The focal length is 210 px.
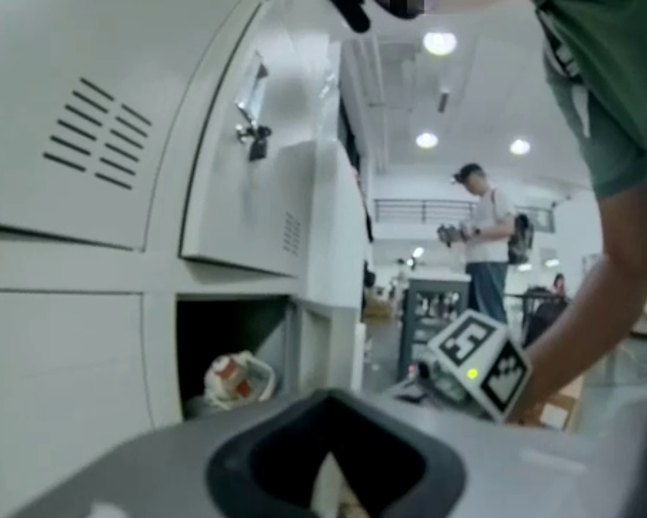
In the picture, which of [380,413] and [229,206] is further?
[229,206]

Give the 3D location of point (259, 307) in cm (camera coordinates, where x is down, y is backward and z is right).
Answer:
(9.5, -41.0, -12.8)

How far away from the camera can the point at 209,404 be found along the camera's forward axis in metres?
0.292

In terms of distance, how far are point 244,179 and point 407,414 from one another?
24.2 centimetres

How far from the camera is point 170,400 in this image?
14.2cm

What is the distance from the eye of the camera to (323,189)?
0.462 m

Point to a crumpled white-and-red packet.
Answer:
[240,378]

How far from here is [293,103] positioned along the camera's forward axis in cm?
31.9

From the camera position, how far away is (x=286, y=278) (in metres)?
0.353

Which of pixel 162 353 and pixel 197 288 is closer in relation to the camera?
pixel 162 353

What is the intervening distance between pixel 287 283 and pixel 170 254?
221 millimetres

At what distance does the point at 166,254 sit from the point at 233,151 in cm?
11.6

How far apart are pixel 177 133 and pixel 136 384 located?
199mm

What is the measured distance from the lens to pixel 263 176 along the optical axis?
0.257 m

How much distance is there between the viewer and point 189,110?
0.502 ft

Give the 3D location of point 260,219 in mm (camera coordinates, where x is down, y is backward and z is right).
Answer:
(-50, -258, -76)

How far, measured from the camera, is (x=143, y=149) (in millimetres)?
121

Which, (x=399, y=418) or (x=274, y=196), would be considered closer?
(x=399, y=418)
